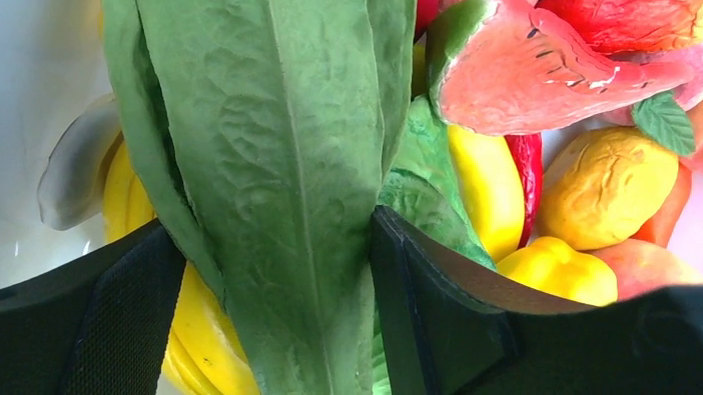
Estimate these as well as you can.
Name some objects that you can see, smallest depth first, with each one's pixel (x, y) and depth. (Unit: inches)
- yellow banana: [199, 323], 6.0 in
- yellow bell pepper: [204, 355], 6.1 in
- yellow banana: [126, 207], 6.3 in
- yellow bell pepper: [550, 265], 8.6 in
- yellow bell pepper: [493, 196], 9.4 in
- red chili pepper: [526, 150], 9.7 in
- red bell pepper: [658, 230], 11.0 in

